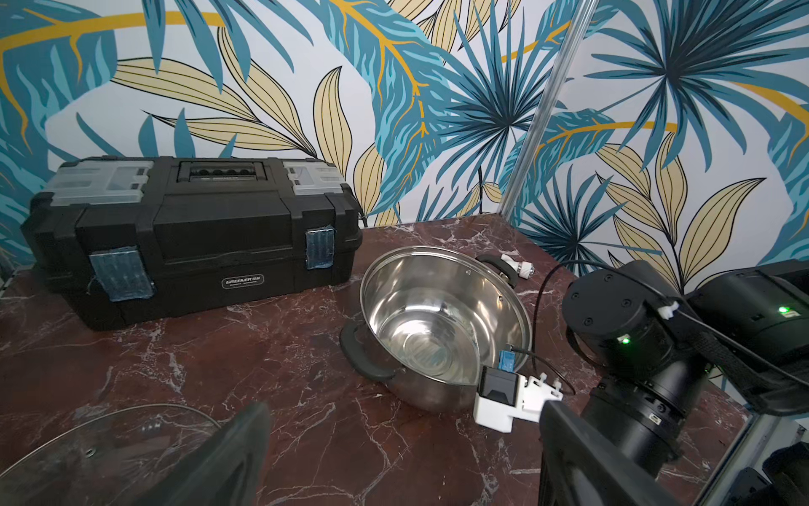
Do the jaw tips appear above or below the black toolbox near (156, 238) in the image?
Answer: Below.
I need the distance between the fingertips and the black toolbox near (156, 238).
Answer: 42.4cm.
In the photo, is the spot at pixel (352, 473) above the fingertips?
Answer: No.
